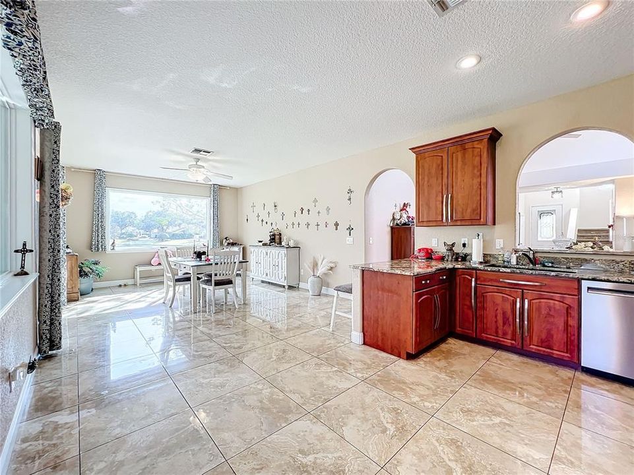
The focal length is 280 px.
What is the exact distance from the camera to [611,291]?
2266 mm

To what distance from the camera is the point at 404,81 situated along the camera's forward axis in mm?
2598

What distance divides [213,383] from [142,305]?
322 cm

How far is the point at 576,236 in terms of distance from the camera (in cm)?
300

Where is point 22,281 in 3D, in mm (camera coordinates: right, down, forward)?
(-2237, 333, 2141)

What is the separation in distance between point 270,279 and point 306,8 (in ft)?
17.7

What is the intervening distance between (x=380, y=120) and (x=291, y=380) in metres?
3.04

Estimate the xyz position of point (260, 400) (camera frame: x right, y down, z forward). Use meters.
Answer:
(-0.41, 1.19, 2.06)

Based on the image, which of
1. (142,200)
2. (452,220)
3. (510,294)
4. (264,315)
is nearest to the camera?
(510,294)

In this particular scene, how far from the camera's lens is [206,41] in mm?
2051

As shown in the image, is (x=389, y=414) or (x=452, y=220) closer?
(x=389, y=414)

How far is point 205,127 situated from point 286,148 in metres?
1.34

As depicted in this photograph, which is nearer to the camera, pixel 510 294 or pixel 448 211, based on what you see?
pixel 510 294

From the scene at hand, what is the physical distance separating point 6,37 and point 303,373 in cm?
286

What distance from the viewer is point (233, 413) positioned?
6.25ft

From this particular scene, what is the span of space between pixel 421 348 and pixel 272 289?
3.81 metres

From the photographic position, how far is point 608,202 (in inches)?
115

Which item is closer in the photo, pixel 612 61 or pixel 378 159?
pixel 612 61

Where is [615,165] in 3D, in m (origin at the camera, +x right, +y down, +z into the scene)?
(3.18, -0.77, 2.99)

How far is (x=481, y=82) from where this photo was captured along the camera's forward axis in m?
2.62

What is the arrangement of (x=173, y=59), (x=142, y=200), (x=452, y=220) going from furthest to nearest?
(x=142, y=200) → (x=452, y=220) → (x=173, y=59)

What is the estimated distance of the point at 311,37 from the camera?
80.0 inches

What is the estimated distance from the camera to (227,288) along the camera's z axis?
4.58 metres
